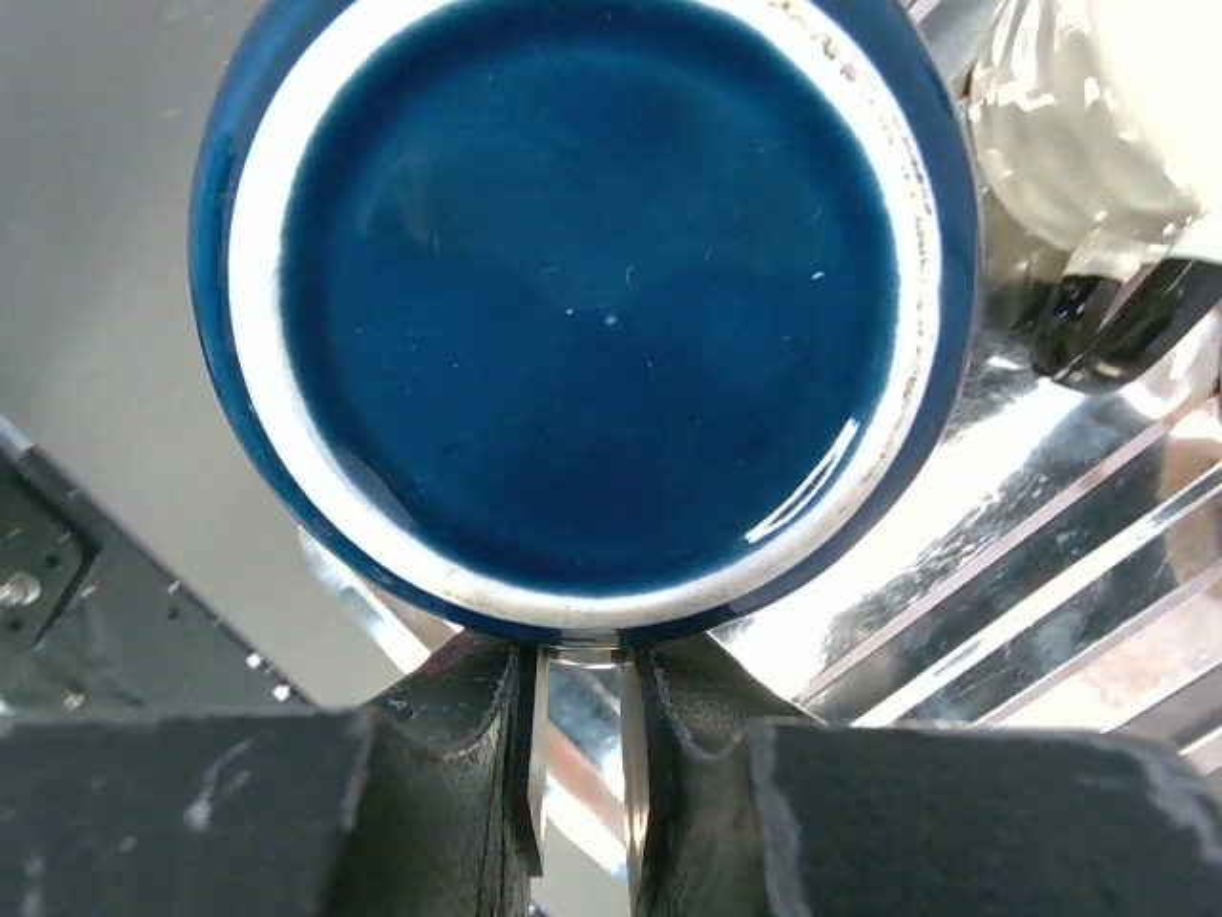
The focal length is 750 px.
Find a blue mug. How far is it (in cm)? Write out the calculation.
Pixel: (583, 291)
Opposite edges: (197, 321), (972, 321)
Size in the image = 972 - 197 = 775 px
Actual size ≈ 7.7 cm
Depth = focal length * actual size / size in the image = 750 * 7.7 / 775 = 7.5 cm
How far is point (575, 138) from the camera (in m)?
0.069
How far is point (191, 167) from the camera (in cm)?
25.7
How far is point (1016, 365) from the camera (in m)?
0.211
